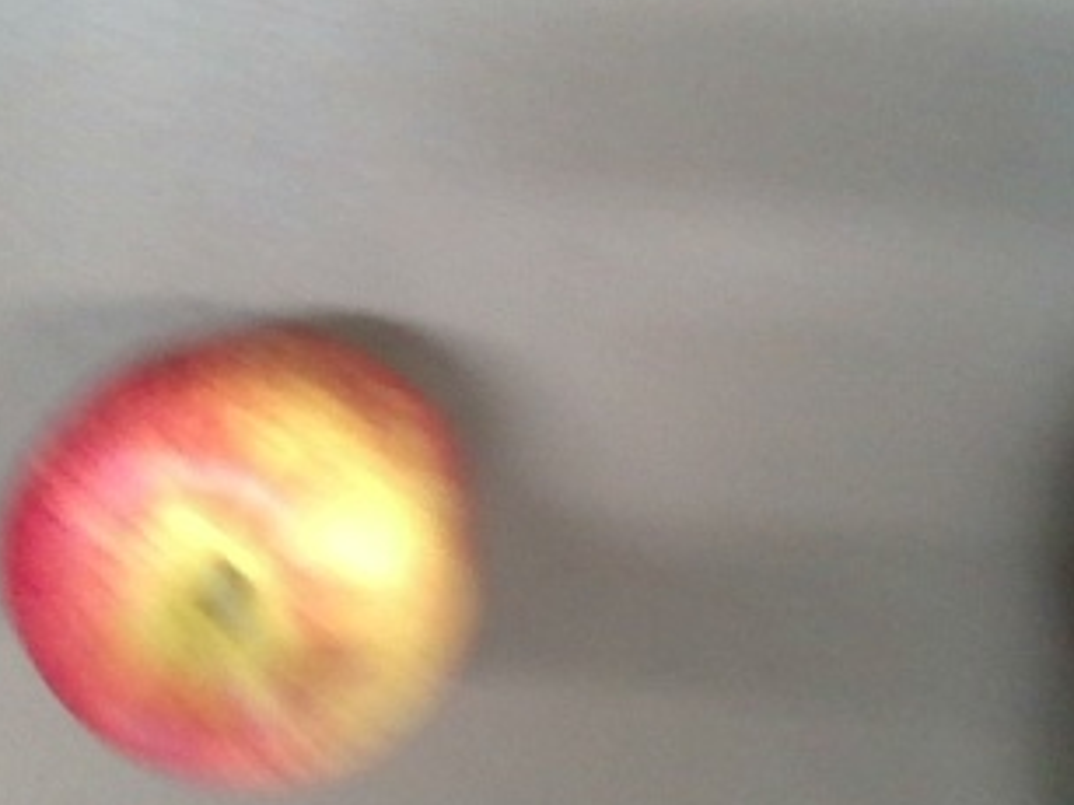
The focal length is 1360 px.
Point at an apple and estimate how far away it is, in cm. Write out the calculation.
Location: (239, 558)
Edge pixels: (17, 630), (468, 501)
Apparent size = √((468 − 17)² + (630 − 501)²) = 469 px
Physical size ≈ 7.3 cm
Depth = focal length × physical size / apparent size = 1360 × 7.3 / 469 = 21.2 cm
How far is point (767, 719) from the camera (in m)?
0.269
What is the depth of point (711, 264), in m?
0.246
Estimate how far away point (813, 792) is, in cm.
27.3
